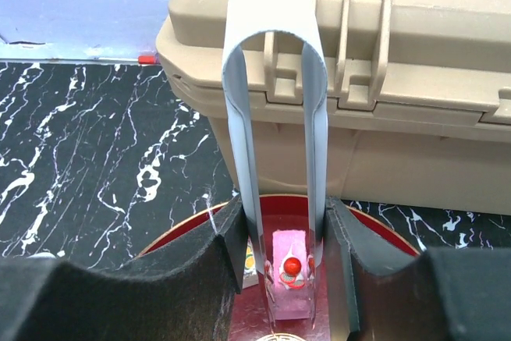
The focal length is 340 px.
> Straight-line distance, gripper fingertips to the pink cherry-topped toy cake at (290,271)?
~128 millimeters.
